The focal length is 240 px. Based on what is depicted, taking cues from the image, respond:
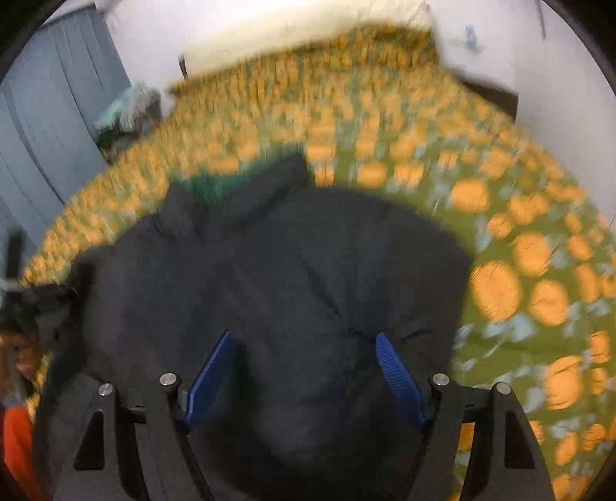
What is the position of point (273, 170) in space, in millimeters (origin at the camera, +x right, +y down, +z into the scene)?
(-33, -104, 238)

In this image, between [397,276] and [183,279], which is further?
[183,279]

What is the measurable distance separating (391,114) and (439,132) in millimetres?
136

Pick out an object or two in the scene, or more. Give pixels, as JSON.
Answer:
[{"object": "grey-blue curtain", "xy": [50, 127]}, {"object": "pale pillow", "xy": [300, 34]}]

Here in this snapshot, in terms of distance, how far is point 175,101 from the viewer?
1158 millimetres

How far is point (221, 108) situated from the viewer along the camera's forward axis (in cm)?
78.0

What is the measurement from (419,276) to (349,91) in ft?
2.226

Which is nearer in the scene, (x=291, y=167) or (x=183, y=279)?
(x=183, y=279)

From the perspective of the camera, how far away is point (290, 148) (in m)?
0.339

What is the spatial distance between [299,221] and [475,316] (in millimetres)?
161

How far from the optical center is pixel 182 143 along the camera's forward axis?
60.8 centimetres

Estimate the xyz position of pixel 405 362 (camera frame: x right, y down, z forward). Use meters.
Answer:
(0.039, 0.037, 0.080)

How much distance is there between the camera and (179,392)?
0.065 meters

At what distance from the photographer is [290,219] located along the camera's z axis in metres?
0.200

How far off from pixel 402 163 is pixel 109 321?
0.382m

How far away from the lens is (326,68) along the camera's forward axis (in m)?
0.783

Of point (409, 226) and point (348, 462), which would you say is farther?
point (409, 226)

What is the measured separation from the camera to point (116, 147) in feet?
4.208
